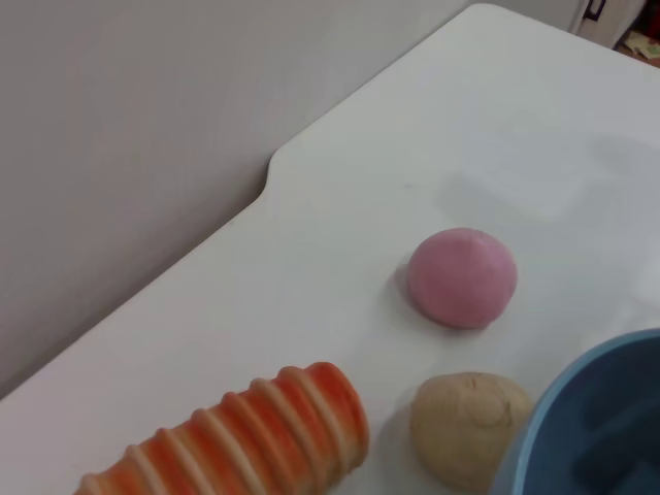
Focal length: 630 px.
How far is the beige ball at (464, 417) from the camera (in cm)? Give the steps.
True size ≈ 5.5 cm
Endpoints: (434, 473), (488, 375)
Size in the image = √((488 − 434)² + (473 − 375)²) = 112 px
Depth = focal length × true size ÷ size in the image = 630 × 5.5 ÷ 112 = 30.9 cm
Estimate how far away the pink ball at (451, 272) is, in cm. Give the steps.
True size ≈ 6.1 cm
Endpoints: (413, 253), (508, 301)
Size in the image = √((508 − 413)² + (301 − 253)²) = 106 px
Depth = focal length × true size ÷ size in the image = 630 × 6.1 ÷ 106 = 36.3 cm
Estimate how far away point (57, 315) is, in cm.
36.4
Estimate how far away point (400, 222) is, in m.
0.443
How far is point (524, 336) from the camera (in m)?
0.383
